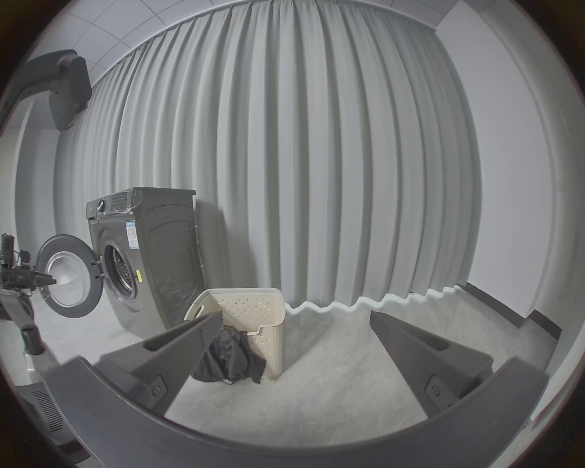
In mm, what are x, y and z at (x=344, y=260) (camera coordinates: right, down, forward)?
(343, 176, 1020)

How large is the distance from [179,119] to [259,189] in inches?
32.35

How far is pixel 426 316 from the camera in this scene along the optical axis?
0.84m

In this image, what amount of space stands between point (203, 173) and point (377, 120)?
119.7cm

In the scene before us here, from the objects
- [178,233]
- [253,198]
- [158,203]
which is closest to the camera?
[158,203]

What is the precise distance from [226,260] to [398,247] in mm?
1203

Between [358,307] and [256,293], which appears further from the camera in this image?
[358,307]

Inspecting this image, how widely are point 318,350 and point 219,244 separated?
91.4 centimetres

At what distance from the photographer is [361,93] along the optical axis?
2.554ft

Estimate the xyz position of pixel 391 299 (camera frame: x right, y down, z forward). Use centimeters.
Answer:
(79.8, 52.8, 109.4)

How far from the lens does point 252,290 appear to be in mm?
721

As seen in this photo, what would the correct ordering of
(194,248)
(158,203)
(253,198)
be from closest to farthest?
(158,203), (194,248), (253,198)

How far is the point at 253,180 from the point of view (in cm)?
96.1

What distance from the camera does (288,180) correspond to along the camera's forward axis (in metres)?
0.92

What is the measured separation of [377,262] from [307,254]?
50.0 centimetres

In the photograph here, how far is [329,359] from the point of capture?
2.154 feet

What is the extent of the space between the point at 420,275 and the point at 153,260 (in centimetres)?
168.1

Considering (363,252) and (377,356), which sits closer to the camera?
(377,356)

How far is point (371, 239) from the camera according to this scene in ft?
3.29

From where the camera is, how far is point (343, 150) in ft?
2.95

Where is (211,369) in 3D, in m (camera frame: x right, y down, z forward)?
(-0.307, 0.514, 0.439)

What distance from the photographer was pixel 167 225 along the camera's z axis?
0.62m
